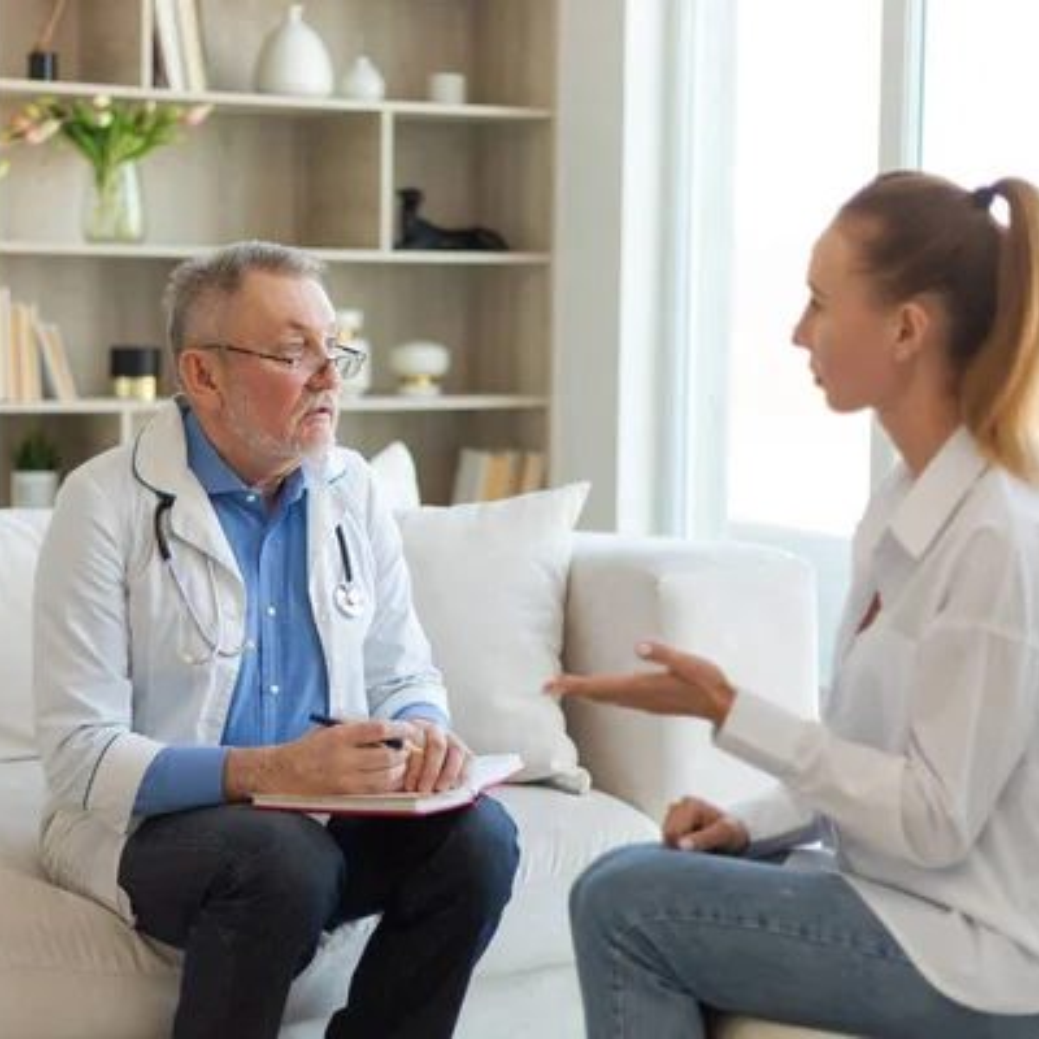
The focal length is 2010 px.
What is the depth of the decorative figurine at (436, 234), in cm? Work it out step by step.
Endpoints: (396, 243), (507, 245)
True span: about 26.9 cm
Apparent span = sqrt((507 - 396)^2 + (245 - 243)^2) = 111 px
Depth = focal length * true span / apparent span = 2010 * 26.9 / 111 = 487.1 cm
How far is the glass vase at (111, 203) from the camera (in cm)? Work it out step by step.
Endpoints: (128, 162), (128, 242)
True span: about 18.0 cm
Apparent span = 242 - 162 = 80 px
Depth = focal length * true span / apparent span = 2010 * 18.0 / 80 = 452.2 cm
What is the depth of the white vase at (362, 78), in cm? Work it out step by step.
Endpoints: (338, 85), (385, 85)
True span: about 11.0 cm
Apparent span = 385 - 338 = 47 px
Depth = focal length * true span / apparent span = 2010 * 11.0 / 47 = 470.4 cm
